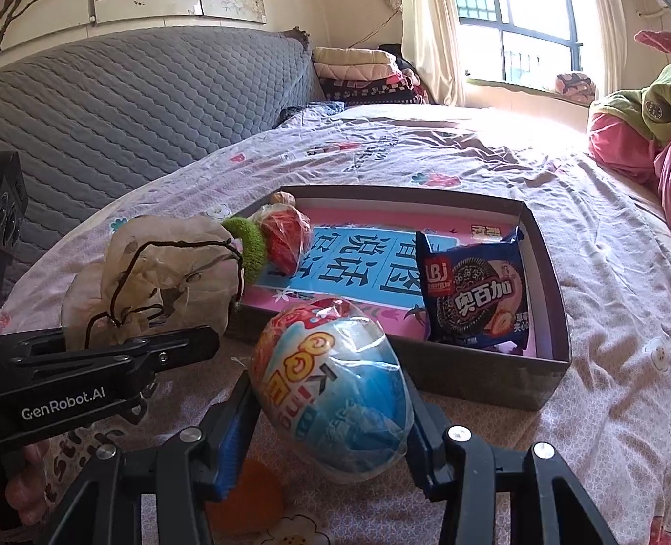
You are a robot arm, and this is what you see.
<question>Need depth of the orange ball at (246,500) from the camera. Report lengths in cm. Digits only.</question>
<answer>9.4</answer>
<question>Of the blue cookie pack at (476,295) and the grey padded headboard at (110,104), which sits deeper in the scene?</question>
<answer>grey padded headboard</answer>
<question>Depth to pixel (342,533), please. Report lengths in cm. Digits only.</question>
<answer>9.3</answer>
<question>Pixel (95,124) or pixel (568,353), which one's closer?</question>
<answer>pixel (568,353)</answer>
<question>Tell me the distance from the viewpoint to pixel (567,276). Report lengths in cm. Digits only.</question>
<answer>20.7</answer>
